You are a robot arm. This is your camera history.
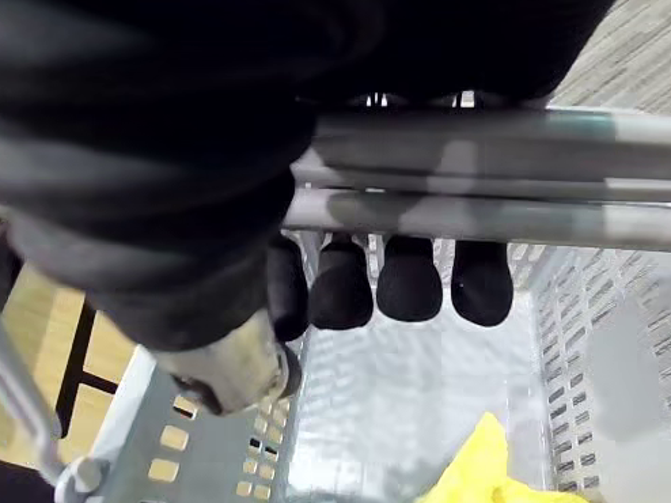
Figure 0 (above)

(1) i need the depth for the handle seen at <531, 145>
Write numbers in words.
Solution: Eighty-four millimetres.
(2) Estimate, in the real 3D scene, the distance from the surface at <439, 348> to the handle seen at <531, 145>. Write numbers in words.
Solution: Three hundred seven millimetres.
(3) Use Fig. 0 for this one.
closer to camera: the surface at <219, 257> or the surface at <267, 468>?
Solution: The surface at <219, 257>.
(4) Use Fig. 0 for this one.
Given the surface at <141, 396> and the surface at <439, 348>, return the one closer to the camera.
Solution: The surface at <141, 396>.
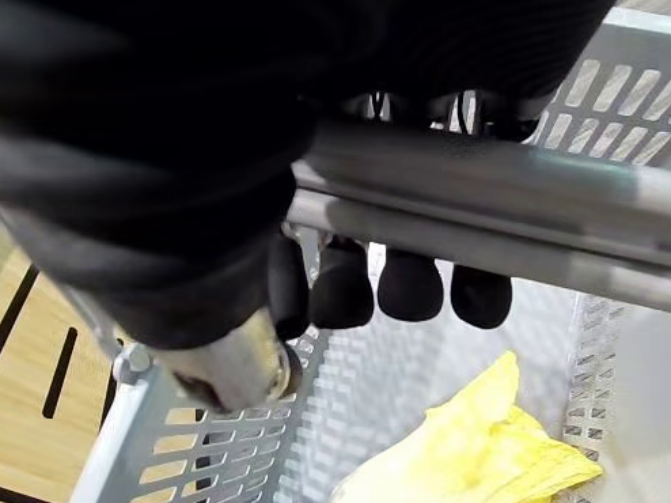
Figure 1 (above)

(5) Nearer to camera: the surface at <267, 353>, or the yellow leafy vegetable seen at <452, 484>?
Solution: The surface at <267, 353>.
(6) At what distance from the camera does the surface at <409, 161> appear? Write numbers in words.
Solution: Eighty-seven millimetres.
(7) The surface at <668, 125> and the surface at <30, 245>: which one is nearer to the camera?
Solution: The surface at <30, 245>.
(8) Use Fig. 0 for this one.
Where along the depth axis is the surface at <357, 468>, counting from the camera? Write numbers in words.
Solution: Three hundred twenty-four millimetres.
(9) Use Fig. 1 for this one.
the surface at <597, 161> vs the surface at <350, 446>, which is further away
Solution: The surface at <350, 446>.
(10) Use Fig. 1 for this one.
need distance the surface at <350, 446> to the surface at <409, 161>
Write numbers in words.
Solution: Two hundred ninety-nine millimetres.
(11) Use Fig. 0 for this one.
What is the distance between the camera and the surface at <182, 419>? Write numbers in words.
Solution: One hundred ninety-one millimetres.
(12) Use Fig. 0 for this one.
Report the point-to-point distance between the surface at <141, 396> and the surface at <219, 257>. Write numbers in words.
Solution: One hundred thirty-nine millimetres.
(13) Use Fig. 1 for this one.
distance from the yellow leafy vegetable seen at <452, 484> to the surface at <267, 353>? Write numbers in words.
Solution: Two hundred fifty millimetres.
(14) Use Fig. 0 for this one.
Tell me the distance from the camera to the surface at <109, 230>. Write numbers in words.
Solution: Fifty-two millimetres.
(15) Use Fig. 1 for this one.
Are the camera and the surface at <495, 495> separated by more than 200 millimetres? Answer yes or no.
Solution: Yes.
